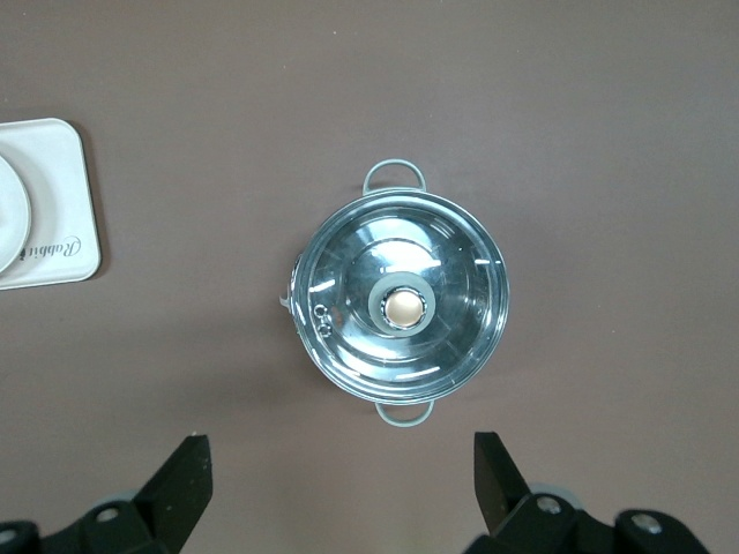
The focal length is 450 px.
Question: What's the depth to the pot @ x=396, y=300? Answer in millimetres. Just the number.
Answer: 443

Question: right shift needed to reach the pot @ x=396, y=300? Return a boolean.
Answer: true

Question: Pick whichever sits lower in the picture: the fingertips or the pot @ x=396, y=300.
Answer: the fingertips

